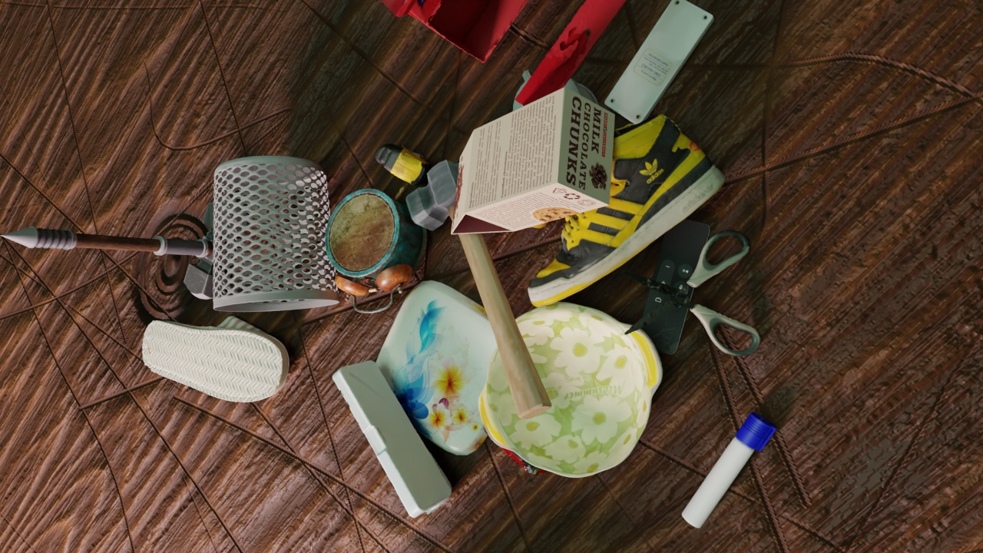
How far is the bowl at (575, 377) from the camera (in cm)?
78.8
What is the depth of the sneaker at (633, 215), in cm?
74.0
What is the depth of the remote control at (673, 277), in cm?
76.6
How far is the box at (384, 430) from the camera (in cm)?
87.1
